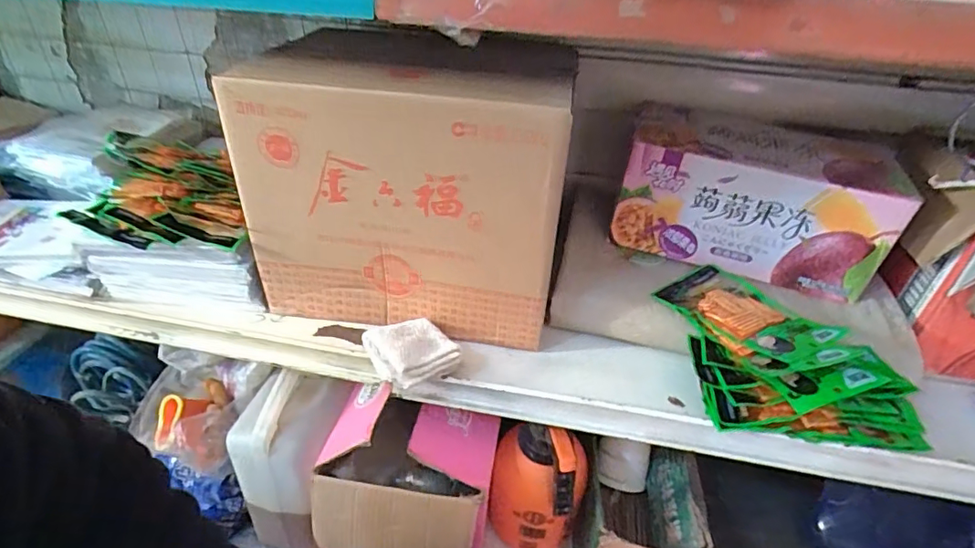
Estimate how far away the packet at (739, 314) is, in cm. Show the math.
Opposite edges: (653, 295), (848, 332)
Real size ~ 21.6 cm
Size in the image = sqrt((848 - 653)**2 + (332 - 295)**2) = 198 px
Focal length ~ 530 px
Depth = focal length * real size / size in the image = 530 * 21.6 / 198 = 57.8 cm
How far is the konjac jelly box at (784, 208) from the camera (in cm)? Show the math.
Opposite edges: (627, 165), (901, 234)
Real size ~ 34.2 cm
Size in the image = sqrt((901 - 627)**2 + (234 - 165)**2) = 283 px
Depth = focal length * real size / size in the image = 530 * 34.2 / 283 = 64.0 cm
